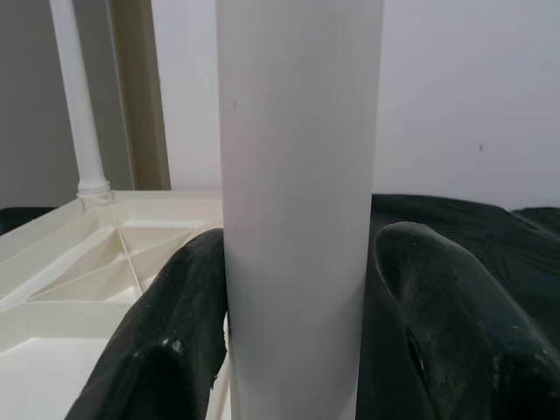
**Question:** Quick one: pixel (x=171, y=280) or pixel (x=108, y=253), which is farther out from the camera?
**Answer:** pixel (x=108, y=253)

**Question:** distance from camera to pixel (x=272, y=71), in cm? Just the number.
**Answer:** 7

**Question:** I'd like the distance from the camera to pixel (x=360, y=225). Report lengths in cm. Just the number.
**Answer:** 8

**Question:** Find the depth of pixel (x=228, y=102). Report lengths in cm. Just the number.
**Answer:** 7

